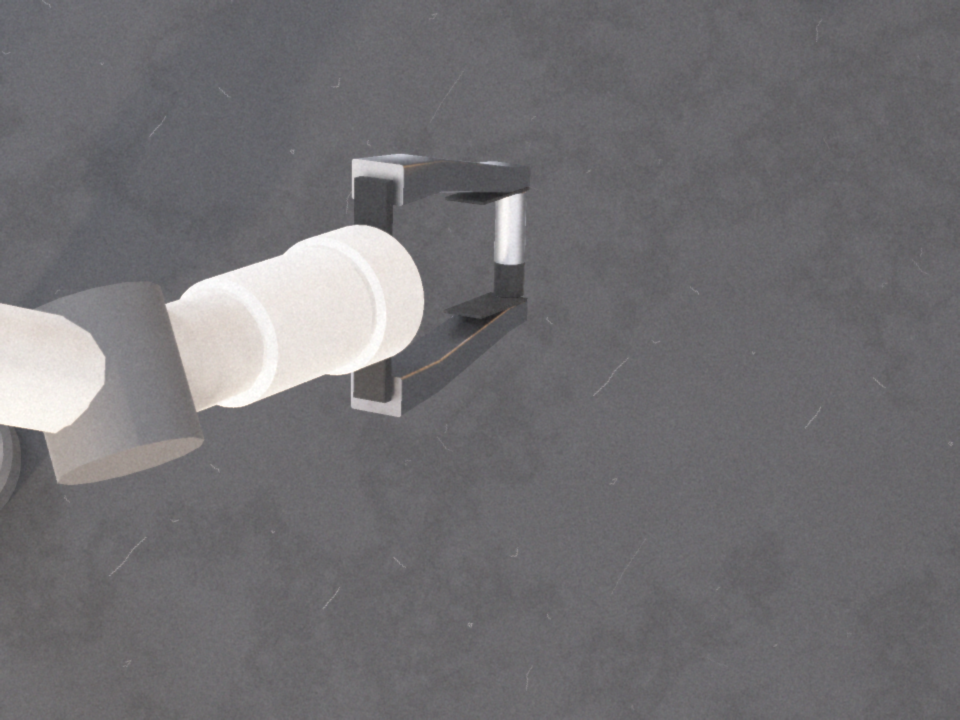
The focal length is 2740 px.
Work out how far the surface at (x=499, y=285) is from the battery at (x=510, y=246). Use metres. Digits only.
0.02
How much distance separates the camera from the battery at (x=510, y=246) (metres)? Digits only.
1.27
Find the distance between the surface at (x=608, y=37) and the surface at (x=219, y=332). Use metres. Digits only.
0.45
